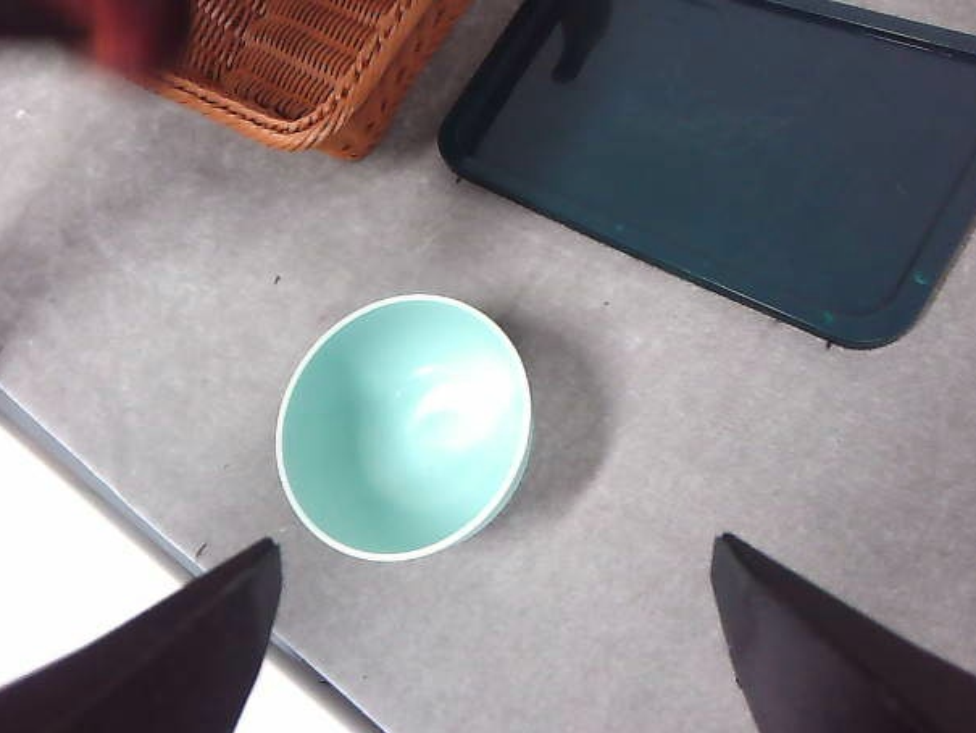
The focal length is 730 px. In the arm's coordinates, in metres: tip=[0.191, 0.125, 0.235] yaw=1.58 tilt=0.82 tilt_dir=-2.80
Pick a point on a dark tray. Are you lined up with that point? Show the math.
Dark tray: pixel (726, 155)
Where the gripper would land, going straight down: (661, 637)
Error right in the picture ≈ 0.052 m
Error up in the picture ≈ 0.227 m
Picture right, in the arm's axes = (cos(yaw), sin(yaw)) = (cos(1.58), sin(1.58)) = (-0.009, 1.000)
Picture up, in the arm's axes = (-sin(yaw), cos(yaw)) = (-1.000, -0.009)
Move = error right × picture right + error up × picture up = 0.052 × (-0.009, 1.000) + 0.227 × (-1.000, -0.009) = (-0.227, 0.050) m
New position = tip + move = (0.191, 0.125) + (-0.227, 0.050) = (-0.036, 0.175) m
Length of the move = √((-0.227)² + 0.050²) = 0.232 m
Lined up (within 0.02 m)? 0.232 ≥ 0.02, so no
